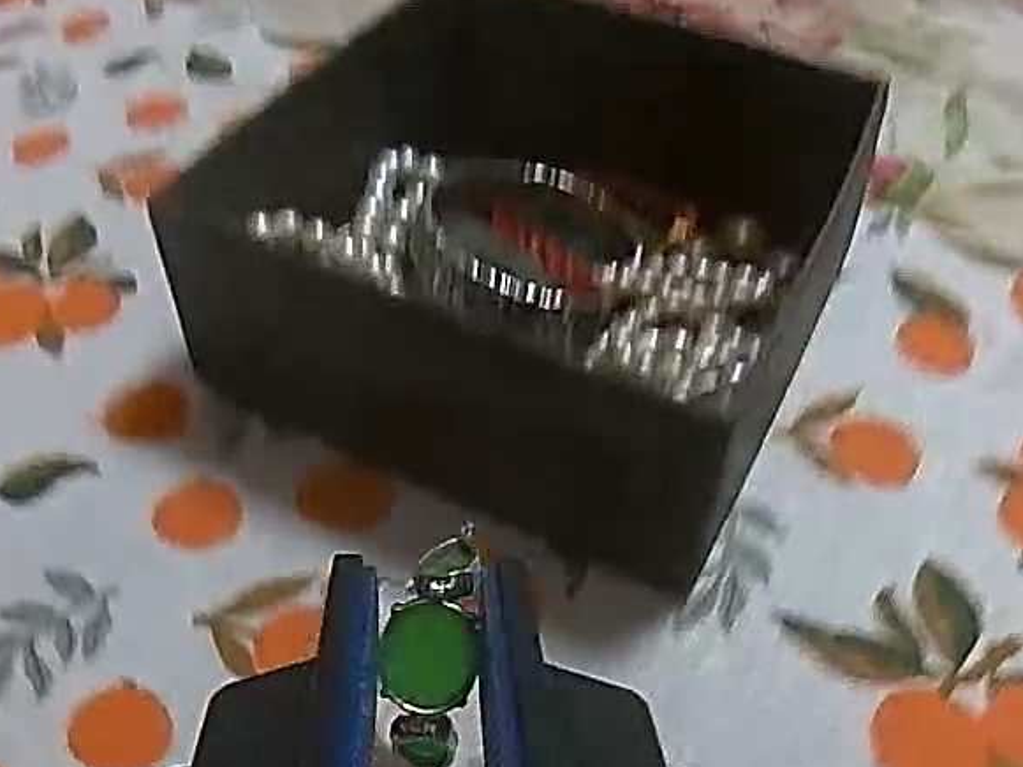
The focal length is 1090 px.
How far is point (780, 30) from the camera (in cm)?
99.0
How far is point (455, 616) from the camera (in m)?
0.112
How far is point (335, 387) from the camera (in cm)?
22.7
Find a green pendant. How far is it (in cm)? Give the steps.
Position in the image: (428, 662)
Edge pixels: (428, 598), (428, 709)
Apparent size = 709 - 598 = 111 px
Physical size ≈ 1.2 cm
Depth = focal length * physical size / apparent size = 1090 * 1.2 / 111 = 11.8 cm
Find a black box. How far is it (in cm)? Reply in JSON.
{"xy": [613, 472], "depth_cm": 19.5}
